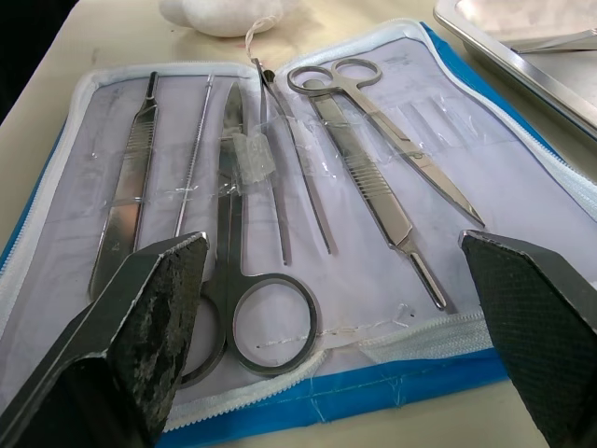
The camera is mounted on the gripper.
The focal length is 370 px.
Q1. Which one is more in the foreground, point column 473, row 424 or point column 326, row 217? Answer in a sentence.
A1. The closer one is point column 473, row 424.

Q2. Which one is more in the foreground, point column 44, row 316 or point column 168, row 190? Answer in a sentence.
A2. The closer one is point column 44, row 316.

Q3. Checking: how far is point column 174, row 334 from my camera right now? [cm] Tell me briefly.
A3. Around 7.6 cm.

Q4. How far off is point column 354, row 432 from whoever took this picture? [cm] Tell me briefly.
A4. Close to 8.1 cm.

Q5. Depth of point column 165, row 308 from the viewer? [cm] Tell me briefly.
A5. Around 7.1 cm.

